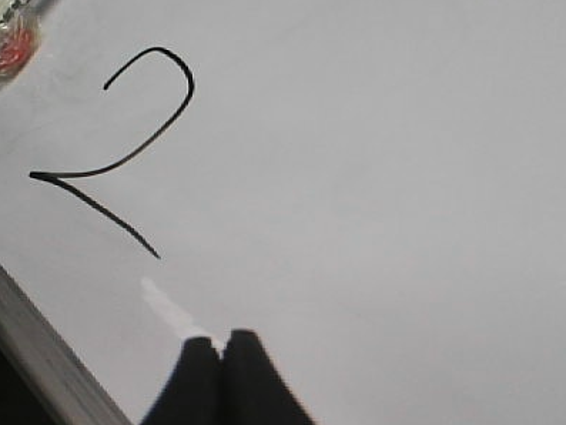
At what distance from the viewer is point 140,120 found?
0.337m

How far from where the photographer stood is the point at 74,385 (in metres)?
0.290

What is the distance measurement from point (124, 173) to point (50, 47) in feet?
0.360

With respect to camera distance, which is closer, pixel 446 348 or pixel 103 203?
pixel 446 348

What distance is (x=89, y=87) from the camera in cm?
36.0

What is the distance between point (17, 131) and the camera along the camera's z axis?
14.51 inches

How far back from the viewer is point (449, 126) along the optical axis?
273mm

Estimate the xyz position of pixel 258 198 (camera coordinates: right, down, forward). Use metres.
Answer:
(-0.010, -0.006, 0.295)

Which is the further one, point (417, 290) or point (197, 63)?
point (197, 63)

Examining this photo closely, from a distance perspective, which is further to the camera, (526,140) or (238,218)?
(238,218)

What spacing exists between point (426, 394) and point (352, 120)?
112 mm

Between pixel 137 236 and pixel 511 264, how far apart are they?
15.6cm

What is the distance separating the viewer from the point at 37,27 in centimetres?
39.6

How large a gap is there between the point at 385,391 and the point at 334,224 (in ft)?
0.216

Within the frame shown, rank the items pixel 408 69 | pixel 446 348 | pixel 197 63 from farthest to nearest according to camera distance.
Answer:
pixel 197 63 → pixel 408 69 → pixel 446 348

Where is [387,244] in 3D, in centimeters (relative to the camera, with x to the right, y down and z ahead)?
(3.9, 1.2, 26.7)

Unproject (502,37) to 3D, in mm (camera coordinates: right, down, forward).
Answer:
(84, -68, 277)

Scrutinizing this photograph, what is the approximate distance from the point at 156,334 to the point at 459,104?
0.504 feet

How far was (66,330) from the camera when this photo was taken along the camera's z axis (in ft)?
1.004

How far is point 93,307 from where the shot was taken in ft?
1.005

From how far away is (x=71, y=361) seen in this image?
29.8 centimetres

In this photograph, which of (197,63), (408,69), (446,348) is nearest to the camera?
(446,348)

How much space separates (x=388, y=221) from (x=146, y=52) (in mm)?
164
